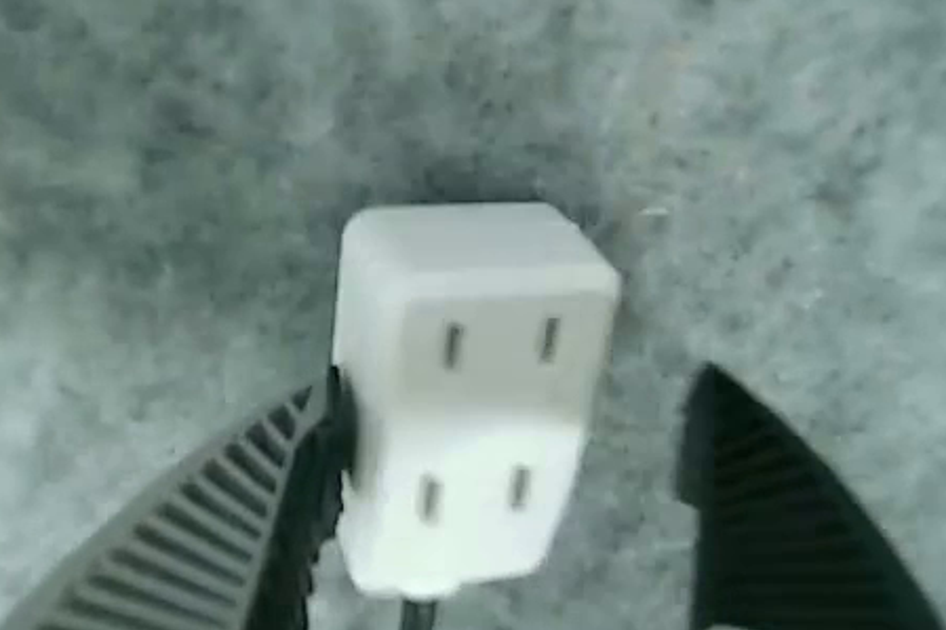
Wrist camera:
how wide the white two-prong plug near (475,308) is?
1.1 in
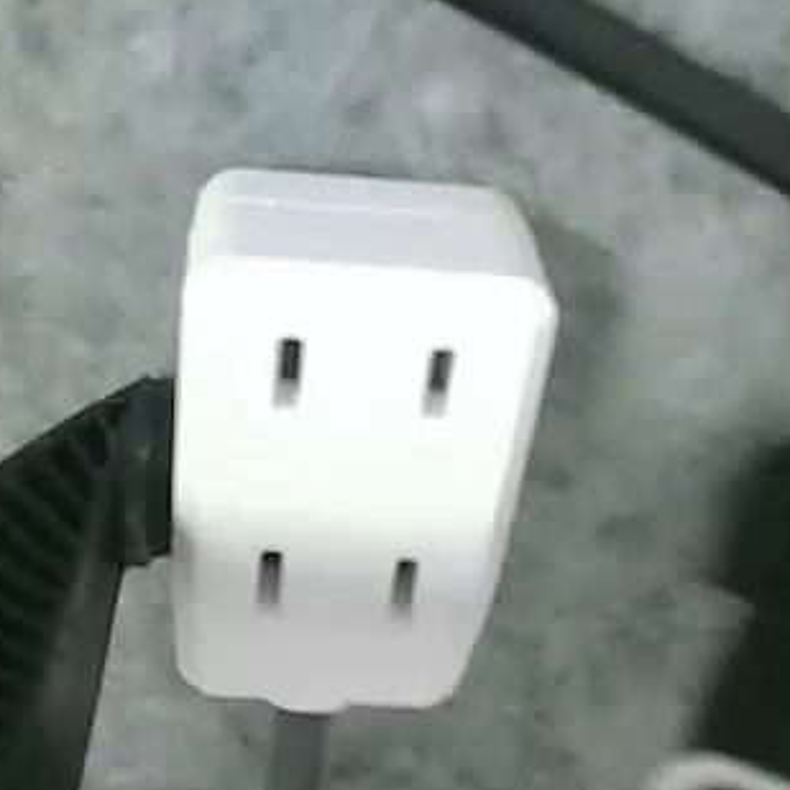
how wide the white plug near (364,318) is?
1.3 in
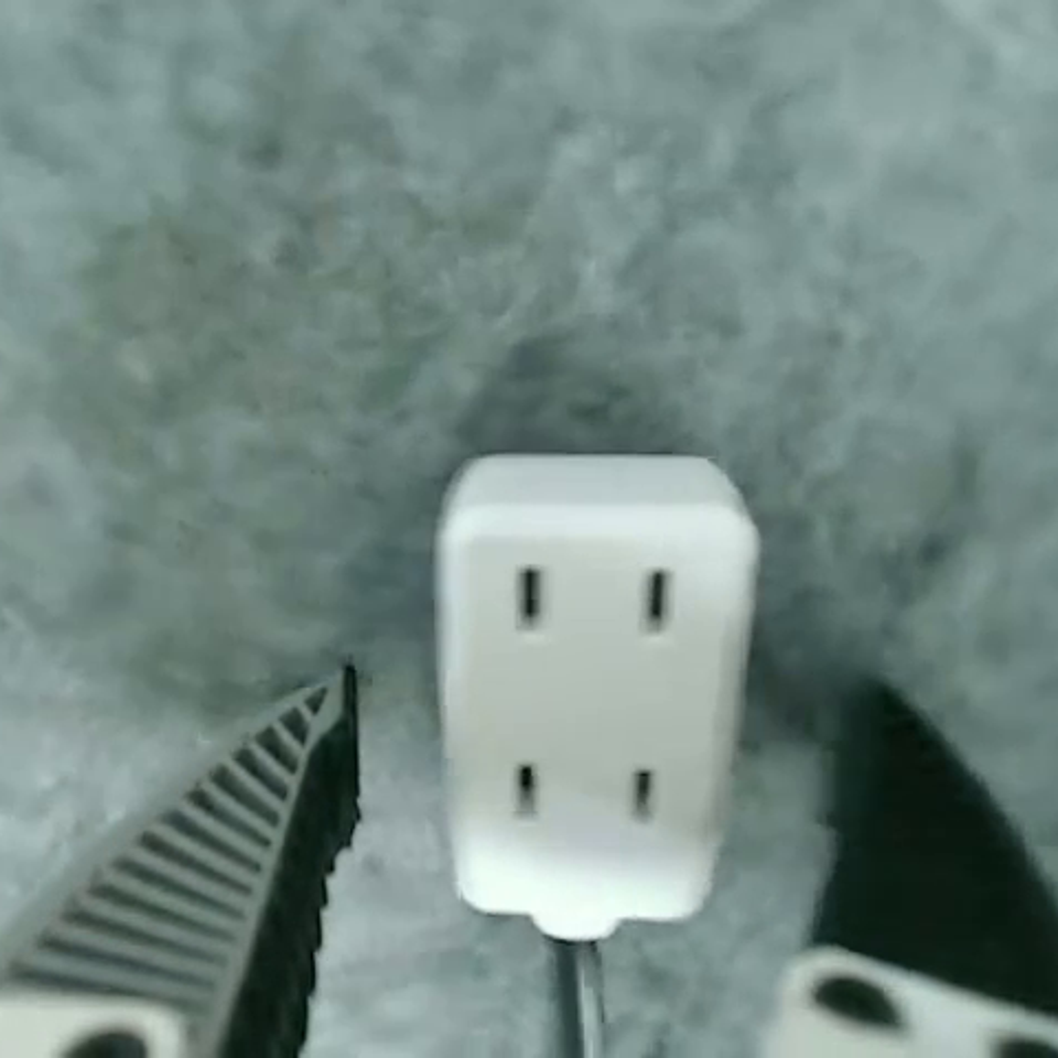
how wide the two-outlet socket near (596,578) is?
1.2 in
